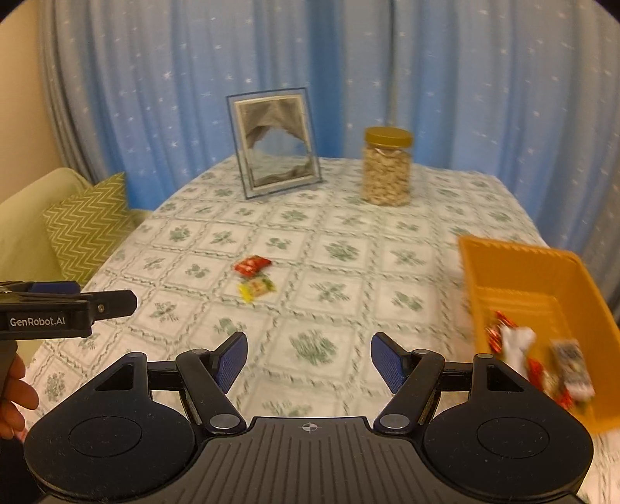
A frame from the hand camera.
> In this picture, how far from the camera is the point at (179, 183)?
It's about 40.1 inches away.
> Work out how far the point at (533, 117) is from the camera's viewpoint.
Depth: 23.2 inches.
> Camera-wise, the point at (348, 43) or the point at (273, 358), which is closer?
It's the point at (273, 358).
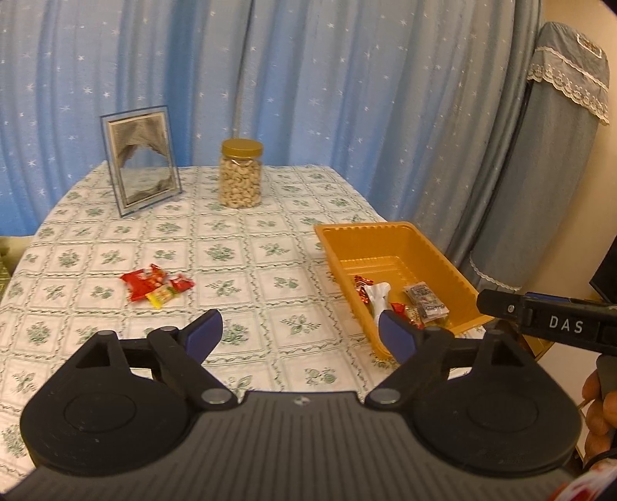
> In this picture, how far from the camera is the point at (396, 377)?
It's about 2.7 inches away.
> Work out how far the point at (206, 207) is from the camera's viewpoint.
Depth: 24.7 inches.
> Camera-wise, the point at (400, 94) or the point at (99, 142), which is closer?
It's the point at (99, 142).
